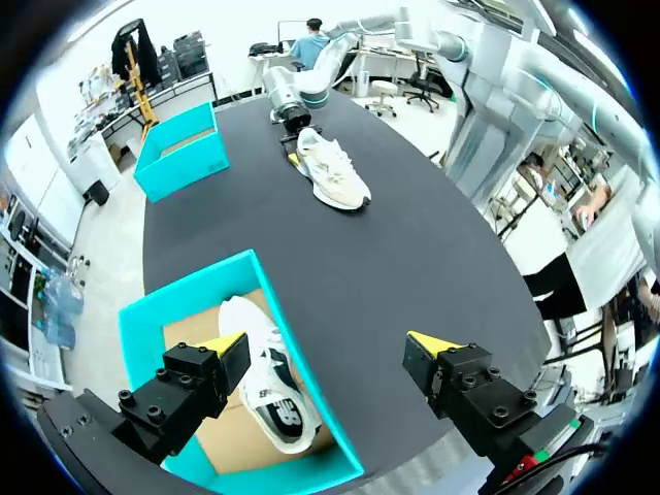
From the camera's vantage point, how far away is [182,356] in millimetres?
61

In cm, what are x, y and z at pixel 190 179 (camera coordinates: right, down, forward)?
(-43.7, -23.1, 56.2)

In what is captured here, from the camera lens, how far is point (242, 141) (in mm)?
688

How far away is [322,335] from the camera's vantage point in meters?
0.396

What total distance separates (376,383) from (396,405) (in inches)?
2.62

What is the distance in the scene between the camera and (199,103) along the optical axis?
218.8cm

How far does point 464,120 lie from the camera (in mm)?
727

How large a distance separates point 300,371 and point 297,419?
128mm

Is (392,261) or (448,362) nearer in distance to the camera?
(448,362)

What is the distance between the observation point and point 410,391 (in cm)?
34.6

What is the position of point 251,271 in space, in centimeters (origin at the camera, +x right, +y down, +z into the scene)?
(-13.4, 3.3, 36.0)

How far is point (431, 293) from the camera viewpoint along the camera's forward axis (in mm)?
448

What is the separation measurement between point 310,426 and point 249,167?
2.217 feet

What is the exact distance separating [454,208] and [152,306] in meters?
0.792

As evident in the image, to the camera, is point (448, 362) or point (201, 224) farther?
point (201, 224)

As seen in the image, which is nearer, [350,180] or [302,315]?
[302,315]

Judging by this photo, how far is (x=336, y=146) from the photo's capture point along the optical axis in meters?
0.520

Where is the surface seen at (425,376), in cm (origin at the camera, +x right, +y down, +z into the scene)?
(4.3, 5.5, 7.8)

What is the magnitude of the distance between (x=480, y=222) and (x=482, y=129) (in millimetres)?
438

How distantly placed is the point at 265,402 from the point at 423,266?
1.405 ft

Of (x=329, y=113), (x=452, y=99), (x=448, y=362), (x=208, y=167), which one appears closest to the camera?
(x=448, y=362)

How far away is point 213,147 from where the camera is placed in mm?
524

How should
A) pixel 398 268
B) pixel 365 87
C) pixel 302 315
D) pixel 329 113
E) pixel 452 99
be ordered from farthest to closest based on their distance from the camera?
pixel 452 99
pixel 365 87
pixel 329 113
pixel 398 268
pixel 302 315
